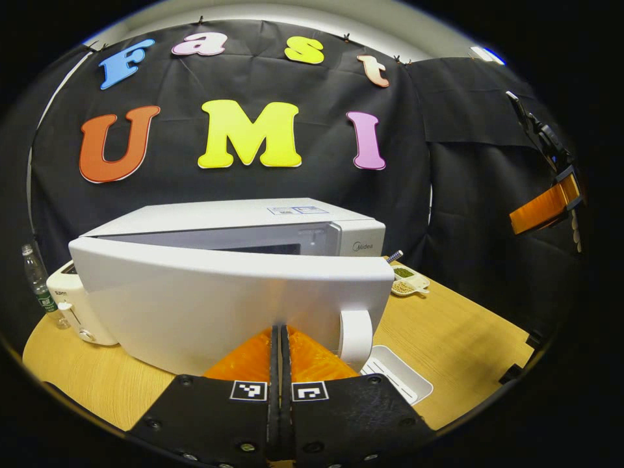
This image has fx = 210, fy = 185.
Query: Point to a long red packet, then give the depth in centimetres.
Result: Not in view.
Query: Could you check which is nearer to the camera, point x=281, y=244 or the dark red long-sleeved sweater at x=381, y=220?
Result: No dark red long-sleeved sweater in view.
Query: What distance is point x=305, y=318 from the camera at in centimetres? Number only.
Result: 13.6
Query: distance from camera to the handle at x=355, y=338 in centimetres? Number only.
Result: 11.8
Query: Point x=181, y=184 is it farther from camera than point x=368, y=321? True or false?
Result: True.
